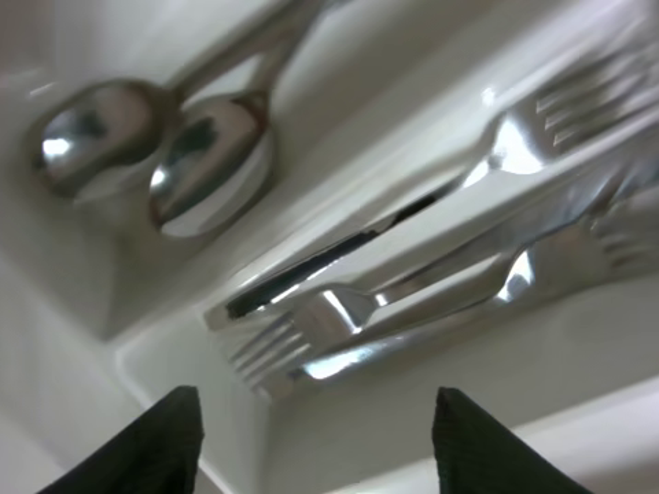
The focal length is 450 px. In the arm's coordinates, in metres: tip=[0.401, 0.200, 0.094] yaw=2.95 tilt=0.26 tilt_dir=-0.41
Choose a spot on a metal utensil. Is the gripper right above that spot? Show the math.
Metal utensil: pixel (619, 84)
Where the gripper would land: (374, 246)
Error right in the image ≈ 0.075 m
Error up in the image ≈ 0.064 m
Image right, in the arm's axes = (cos(yaw), sin(yaw)) = (cos(2.95), sin(2.95)) = (-0.982, 0.190)
Image up, in the arm's axes = (-sin(yaw), cos(yaw)) = (-0.190, -0.982)
Move = error right * image right + error up * image up = 0.075 * (-0.982, 0.190) + 0.064 * (-0.190, -0.982) = (-0.086, -0.049) m
New position = tip + move = (0.401, 0.200) + (-0.086, -0.049) = (0.315, 0.151) m
Distance to move = sqrt((-0.086)^2 + (-0.049)^2) = 0.099 m
Lined up (within 0.02 m)? 0.099 >= 0.02, so no
